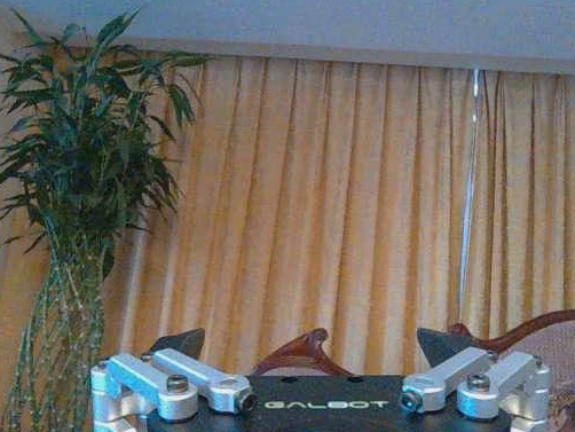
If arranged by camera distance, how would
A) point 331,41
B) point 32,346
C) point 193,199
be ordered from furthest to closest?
point 193,199 > point 331,41 > point 32,346

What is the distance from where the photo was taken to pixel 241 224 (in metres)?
2.46

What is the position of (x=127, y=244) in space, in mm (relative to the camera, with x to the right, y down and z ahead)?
(-874, 157, 2462)

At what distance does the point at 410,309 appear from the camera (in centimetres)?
231.5

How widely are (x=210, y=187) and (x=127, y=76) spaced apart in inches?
27.79

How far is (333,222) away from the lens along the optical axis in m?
2.42

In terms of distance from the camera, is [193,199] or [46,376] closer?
[46,376]

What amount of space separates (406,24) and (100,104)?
4.489 feet

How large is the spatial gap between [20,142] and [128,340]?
1147mm

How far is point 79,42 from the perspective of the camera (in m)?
2.48

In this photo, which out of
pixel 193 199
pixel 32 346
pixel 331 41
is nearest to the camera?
pixel 32 346

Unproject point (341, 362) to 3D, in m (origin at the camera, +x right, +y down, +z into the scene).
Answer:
(0.280, 0.755, 2.293)

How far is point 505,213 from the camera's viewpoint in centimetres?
239.3

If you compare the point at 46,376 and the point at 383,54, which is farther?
the point at 383,54

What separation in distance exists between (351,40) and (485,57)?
727mm

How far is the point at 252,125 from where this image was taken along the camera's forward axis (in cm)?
256.7

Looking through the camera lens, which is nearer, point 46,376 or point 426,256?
point 46,376

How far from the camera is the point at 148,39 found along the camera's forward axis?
8.024 ft

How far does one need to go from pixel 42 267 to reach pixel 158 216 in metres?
0.69

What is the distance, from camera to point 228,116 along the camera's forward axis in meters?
2.59

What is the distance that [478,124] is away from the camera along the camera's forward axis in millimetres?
2461

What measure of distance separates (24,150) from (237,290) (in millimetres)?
1200

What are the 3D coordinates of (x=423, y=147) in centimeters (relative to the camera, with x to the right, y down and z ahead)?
(73.9, -37.3, 246.7)
